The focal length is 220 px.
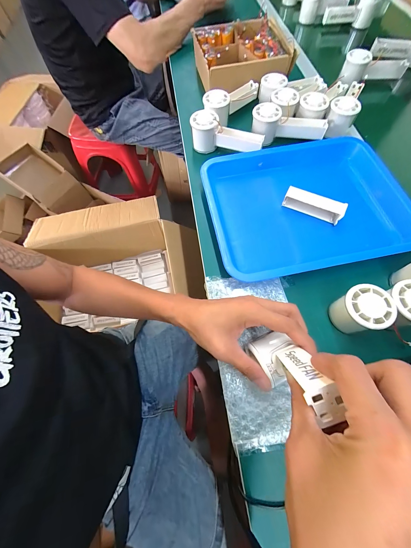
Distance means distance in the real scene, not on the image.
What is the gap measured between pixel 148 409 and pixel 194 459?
0.178 m

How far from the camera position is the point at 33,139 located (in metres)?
1.197

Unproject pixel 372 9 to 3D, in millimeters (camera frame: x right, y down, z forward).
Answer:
(536, -852, 698)

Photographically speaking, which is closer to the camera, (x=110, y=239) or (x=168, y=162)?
(x=110, y=239)

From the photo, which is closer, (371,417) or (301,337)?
(371,417)

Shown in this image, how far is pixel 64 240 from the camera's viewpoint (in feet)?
2.525

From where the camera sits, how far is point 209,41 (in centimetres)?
54.5

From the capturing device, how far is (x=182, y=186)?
3.952 feet

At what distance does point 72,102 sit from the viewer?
828 mm

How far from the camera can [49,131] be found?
1.130 m

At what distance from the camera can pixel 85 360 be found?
32.6 centimetres

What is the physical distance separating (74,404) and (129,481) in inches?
8.38

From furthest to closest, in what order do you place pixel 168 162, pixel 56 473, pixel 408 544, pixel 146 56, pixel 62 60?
pixel 168 162, pixel 62 60, pixel 146 56, pixel 56 473, pixel 408 544

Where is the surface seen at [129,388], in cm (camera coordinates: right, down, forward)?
(-13.8, 20.8, 39.5)

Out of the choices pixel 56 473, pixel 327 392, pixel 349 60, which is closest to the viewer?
pixel 327 392

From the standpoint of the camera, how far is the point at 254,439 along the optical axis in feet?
0.868

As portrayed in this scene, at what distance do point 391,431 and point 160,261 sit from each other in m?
0.936

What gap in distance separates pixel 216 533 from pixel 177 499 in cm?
9.9

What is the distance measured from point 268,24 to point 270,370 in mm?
822

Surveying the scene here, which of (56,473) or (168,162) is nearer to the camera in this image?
(56,473)

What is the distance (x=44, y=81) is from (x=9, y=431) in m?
2.053

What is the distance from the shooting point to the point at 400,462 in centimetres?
9.4

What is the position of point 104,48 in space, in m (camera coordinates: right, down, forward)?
(-0.302, -0.671, 0.646)
